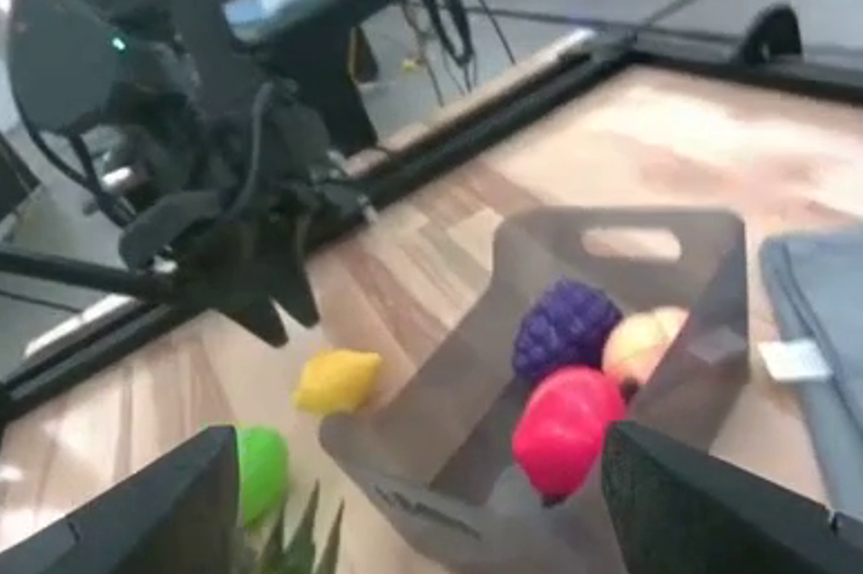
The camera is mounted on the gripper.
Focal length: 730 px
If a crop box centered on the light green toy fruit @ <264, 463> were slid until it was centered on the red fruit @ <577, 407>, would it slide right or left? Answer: right
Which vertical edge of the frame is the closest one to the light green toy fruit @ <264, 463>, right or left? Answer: left
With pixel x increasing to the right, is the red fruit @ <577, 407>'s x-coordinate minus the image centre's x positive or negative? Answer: positive
